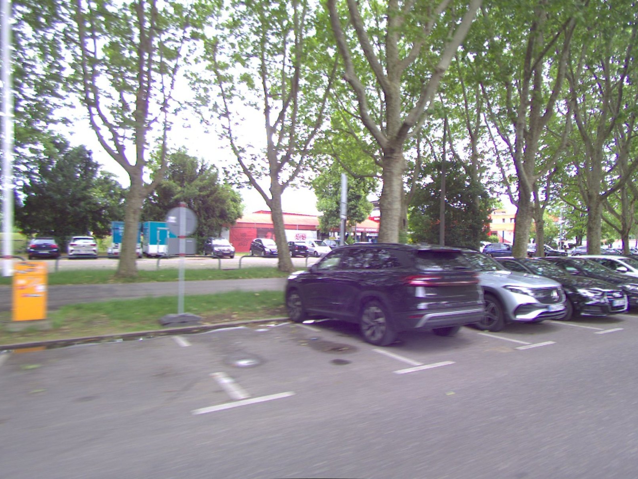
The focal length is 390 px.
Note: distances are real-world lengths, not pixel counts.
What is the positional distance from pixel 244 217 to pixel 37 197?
20.4 meters

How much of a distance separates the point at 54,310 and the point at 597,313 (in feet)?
41.0

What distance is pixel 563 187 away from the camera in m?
37.4

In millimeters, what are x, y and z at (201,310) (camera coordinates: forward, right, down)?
(9225, -2770, 1602)

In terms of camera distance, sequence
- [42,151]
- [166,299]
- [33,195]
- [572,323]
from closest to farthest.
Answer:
[572,323], [166,299], [33,195], [42,151]

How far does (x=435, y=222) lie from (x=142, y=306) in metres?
20.8

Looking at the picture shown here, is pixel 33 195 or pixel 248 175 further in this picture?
pixel 33 195

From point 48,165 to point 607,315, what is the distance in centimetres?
3579

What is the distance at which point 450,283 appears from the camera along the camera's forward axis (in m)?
6.03

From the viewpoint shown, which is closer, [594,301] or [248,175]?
[594,301]

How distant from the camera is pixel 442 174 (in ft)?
79.0

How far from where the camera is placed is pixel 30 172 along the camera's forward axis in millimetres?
29876

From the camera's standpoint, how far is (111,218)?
33.3 meters

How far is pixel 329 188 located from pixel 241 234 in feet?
35.4

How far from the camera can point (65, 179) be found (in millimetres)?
29417

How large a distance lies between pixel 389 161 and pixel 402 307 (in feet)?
23.2

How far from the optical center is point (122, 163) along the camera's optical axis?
49.5 feet

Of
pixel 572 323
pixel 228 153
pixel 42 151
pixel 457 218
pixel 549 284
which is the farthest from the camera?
pixel 42 151

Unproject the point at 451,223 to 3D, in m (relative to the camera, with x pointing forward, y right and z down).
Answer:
(24.19, 8.19, -0.95)

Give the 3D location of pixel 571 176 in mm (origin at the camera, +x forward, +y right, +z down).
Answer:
(39833, 25610, -6124)

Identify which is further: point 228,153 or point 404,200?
point 404,200

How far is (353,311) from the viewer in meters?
6.75

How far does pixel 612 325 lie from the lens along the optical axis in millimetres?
7848
